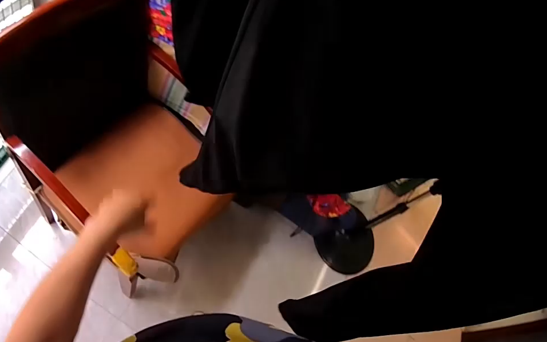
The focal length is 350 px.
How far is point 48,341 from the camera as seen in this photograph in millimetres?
278

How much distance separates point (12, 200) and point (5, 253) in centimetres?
25.0

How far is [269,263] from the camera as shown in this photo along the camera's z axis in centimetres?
155.1

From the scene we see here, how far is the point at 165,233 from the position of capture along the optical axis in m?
0.961

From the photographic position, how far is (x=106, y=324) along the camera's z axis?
1.168 metres

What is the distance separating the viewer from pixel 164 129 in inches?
43.80

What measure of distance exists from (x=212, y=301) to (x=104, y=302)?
453 mm

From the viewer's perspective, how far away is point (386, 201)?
195.5 cm

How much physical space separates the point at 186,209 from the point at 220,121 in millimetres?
583

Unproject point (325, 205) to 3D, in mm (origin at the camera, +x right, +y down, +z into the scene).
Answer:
(217, 137, 1453)

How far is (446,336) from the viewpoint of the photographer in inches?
69.62

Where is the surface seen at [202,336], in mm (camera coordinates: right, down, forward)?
(-104, 255, 494)

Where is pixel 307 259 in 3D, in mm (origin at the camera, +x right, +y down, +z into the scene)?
(165, 408, 1625)

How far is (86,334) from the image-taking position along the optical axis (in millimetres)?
1140

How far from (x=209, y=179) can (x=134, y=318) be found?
2.985ft

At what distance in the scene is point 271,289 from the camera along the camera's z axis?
1.491 m
